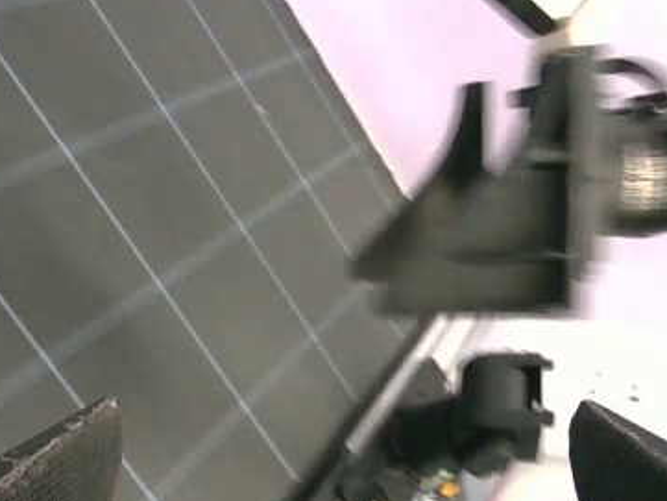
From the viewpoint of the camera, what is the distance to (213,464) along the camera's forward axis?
49.6cm

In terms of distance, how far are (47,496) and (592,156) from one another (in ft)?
0.74

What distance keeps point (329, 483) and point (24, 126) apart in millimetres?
339

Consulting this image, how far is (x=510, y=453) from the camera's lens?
0.53 meters

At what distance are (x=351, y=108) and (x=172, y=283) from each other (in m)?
0.35

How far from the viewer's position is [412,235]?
0.38 metres

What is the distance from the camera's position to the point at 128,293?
502 mm

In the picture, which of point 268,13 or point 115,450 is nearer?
point 115,450

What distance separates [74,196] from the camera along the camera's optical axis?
502mm

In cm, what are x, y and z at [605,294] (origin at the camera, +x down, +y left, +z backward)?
(5.1, -31.4, -82.5)

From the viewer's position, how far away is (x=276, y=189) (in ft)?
2.15

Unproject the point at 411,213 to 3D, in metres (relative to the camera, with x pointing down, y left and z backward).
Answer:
(-0.019, -0.041, -0.380)

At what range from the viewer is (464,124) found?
15.09 inches

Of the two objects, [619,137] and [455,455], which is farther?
[455,455]

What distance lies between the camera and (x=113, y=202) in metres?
0.52

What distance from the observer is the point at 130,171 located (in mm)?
545

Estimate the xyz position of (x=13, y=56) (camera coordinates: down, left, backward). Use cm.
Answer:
(-13.0, 21.6, -51.1)

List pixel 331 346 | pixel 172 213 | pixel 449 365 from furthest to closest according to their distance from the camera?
pixel 449 365, pixel 331 346, pixel 172 213

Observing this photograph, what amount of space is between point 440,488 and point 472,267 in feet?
1.41

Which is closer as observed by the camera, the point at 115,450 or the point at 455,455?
the point at 115,450

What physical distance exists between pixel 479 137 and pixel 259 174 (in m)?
0.30

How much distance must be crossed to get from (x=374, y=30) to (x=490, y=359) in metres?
0.40

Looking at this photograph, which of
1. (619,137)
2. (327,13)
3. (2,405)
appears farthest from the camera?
(327,13)
